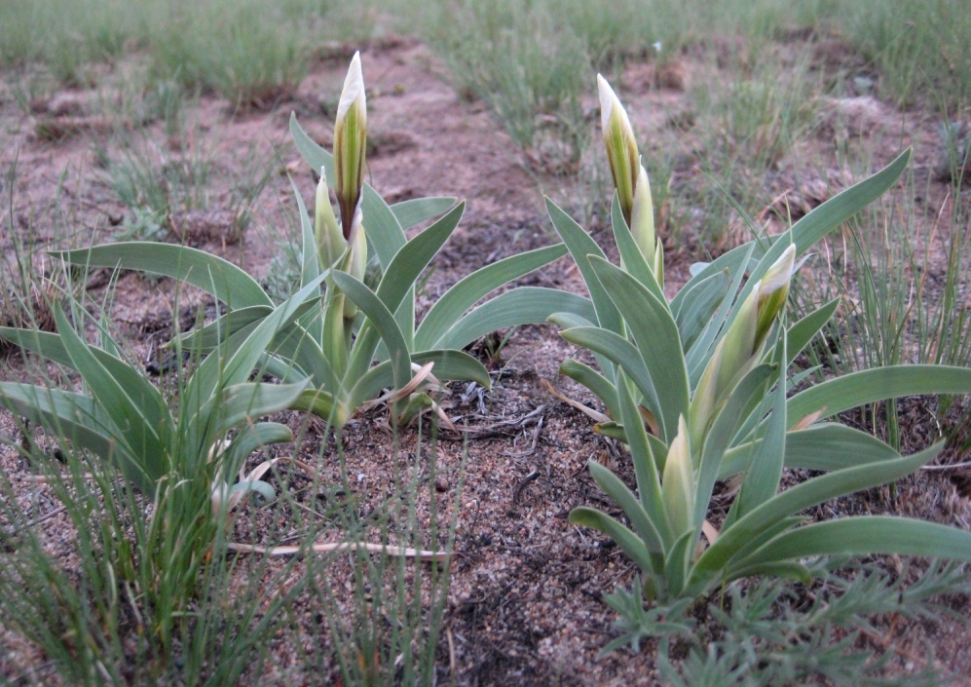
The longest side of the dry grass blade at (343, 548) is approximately 3.3 inches.
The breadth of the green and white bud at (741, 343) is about 0.5 inches.
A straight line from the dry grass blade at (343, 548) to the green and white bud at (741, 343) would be 6.6 inches long.
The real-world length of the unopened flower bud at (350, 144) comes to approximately 2.9 inches.
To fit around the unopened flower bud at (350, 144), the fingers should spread 0.5 inches.
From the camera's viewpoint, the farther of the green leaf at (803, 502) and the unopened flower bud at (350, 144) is the unopened flower bud.
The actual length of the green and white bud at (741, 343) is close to 2.9 inches.
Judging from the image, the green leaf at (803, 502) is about 3.4 inches long.
